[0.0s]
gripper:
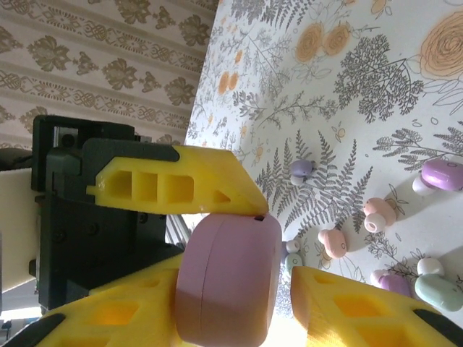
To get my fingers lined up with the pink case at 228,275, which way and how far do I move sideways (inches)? left: 0.1 in
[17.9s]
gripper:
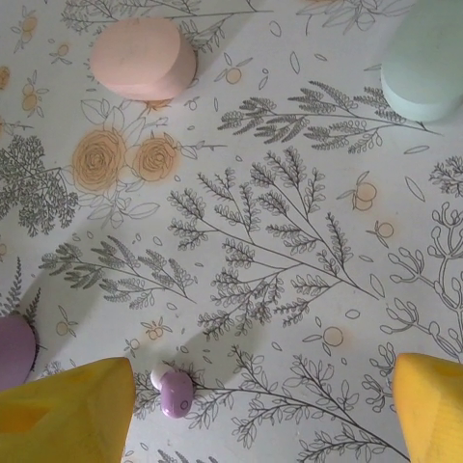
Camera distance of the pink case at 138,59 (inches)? 7.9 in
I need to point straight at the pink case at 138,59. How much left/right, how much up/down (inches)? left: 2.5 in, then up: 2.8 in
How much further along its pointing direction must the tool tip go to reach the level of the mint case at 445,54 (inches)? 3.8 in
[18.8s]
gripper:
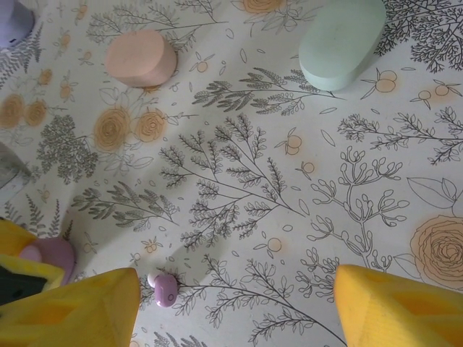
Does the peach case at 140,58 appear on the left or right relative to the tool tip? left
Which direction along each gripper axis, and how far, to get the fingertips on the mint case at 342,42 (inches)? right: 2.5 in, then up: 2.8 in, then forward: 4.4 in
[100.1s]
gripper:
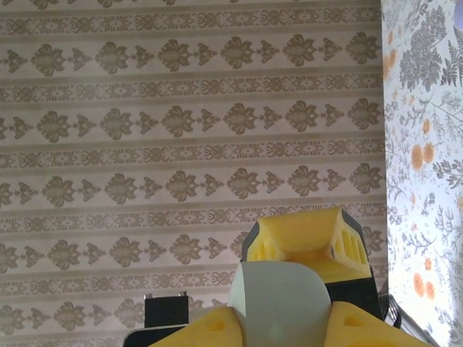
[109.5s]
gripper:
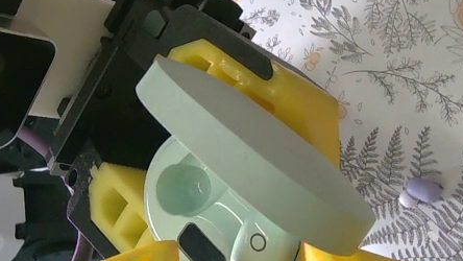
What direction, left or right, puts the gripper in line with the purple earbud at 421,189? right
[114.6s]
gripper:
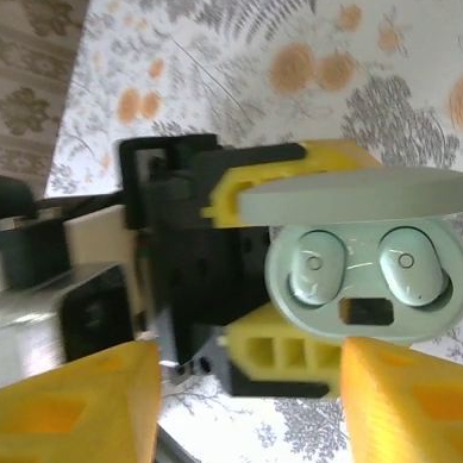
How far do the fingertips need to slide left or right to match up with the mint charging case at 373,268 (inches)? right: 1.4 in
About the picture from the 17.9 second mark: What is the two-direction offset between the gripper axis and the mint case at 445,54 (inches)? right: 3.0 in, then up: 2.9 in
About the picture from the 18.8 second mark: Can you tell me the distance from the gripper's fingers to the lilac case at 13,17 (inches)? 14.5 in
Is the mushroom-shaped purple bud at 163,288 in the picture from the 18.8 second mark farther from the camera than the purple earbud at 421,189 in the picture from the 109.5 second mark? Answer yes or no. no
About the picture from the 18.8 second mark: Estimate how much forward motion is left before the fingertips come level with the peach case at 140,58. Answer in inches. 6.5 in
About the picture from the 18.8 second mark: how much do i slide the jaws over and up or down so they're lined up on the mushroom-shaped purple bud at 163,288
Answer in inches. left: 1.9 in, then down: 3.2 in
